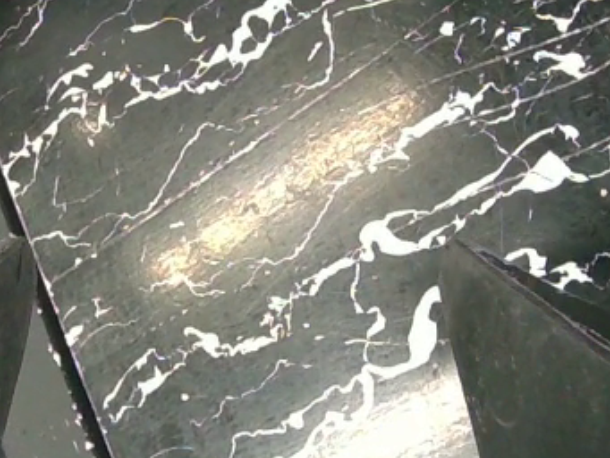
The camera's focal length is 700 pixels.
Q: What's the depth to the surface at (519, 446)?
A: The camera depth at the surface at (519, 446) is 11.4 cm.
Q: For my depth test, please say which of the surface at (371, 415) and the surface at (86, 299) is the farther object.
A: Comparing the surface at (86, 299) and the surface at (371, 415), the more distant object is the surface at (86, 299).
Q: The surface at (535, 424) is how far from the camera?
A: The z-distance from the camera to the surface at (535, 424) is 10.8 cm.
Q: What distance is the surface at (378, 149) from the camera at?
A: From the viewpoint of this photo, the surface at (378, 149) is 33.0 cm away.
